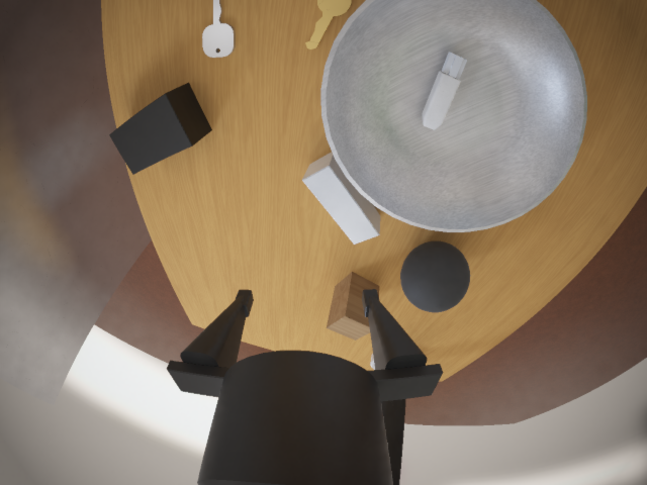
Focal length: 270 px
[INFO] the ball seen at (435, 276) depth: 20.9 cm
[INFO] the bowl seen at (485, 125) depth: 16.3 cm
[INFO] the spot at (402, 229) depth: 25.2 cm
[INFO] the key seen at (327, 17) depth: 13.6 cm
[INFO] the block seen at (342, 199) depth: 20.8 cm
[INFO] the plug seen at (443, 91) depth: 14.5 cm
